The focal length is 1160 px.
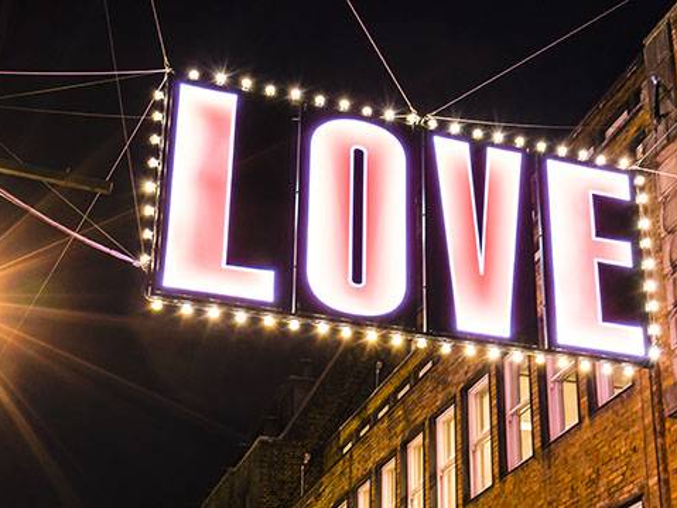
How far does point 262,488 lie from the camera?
39718mm

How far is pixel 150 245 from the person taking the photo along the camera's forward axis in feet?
31.0

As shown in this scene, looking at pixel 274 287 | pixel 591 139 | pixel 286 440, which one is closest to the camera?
pixel 274 287

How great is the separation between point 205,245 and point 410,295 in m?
1.77

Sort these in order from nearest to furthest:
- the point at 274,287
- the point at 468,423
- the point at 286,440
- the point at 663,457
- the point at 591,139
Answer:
the point at 274,287 < the point at 663,457 < the point at 591,139 < the point at 468,423 < the point at 286,440

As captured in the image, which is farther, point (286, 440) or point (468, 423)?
point (286, 440)

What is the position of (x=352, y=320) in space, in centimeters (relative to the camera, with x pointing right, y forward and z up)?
(12, 954, -55)

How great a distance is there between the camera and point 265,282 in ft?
31.0

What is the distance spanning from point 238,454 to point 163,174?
39617 mm

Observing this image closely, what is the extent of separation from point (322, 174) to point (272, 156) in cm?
47

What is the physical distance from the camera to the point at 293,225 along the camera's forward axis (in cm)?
984

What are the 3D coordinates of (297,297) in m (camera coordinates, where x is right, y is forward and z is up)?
(-0.33, 9.47, -0.36)

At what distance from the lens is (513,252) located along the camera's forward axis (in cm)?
1038

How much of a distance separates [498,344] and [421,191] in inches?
61.4

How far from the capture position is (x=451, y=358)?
22658 mm

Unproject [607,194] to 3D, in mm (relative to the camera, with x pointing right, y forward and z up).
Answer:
(2555, 10936, 565)

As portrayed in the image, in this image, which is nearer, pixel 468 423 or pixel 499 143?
pixel 499 143

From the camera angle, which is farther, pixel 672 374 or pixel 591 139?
pixel 591 139

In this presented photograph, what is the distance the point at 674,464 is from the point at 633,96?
221 inches

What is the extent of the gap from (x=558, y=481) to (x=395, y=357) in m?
11.0

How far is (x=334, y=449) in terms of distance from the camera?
30566mm

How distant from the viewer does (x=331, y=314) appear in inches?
373

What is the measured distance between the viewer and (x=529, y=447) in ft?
60.7
